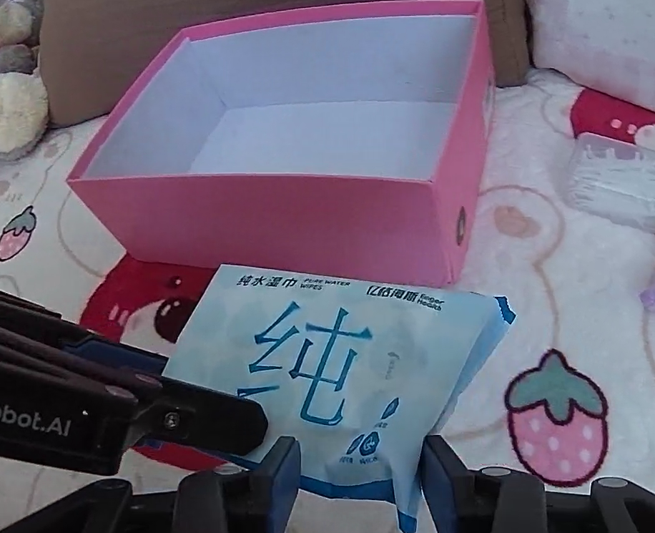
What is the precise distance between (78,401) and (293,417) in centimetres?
7.0

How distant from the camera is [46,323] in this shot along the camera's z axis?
178 mm

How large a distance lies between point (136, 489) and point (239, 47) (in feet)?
1.288

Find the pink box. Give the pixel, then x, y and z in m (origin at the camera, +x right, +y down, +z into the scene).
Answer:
(289, 207), at (-0.023, -0.036, 0.321)

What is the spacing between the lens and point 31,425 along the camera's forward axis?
94mm

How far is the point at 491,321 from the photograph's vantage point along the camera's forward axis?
151mm

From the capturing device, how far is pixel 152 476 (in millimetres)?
321

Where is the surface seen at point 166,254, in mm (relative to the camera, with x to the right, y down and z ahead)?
(-133, -12, 429)

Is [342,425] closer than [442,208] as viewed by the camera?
Yes

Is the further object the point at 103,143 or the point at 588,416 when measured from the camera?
the point at 103,143

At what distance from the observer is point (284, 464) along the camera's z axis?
11.2 centimetres

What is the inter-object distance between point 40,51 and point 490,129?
1.990ft

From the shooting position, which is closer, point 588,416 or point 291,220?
point 588,416

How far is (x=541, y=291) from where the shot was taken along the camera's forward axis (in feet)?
1.088

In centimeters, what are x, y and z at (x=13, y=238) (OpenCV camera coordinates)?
(-37.0, -4.3, 55.4)

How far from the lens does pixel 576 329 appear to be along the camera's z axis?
1.012 ft

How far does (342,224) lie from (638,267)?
20.4 centimetres

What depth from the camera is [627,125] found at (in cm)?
39.5
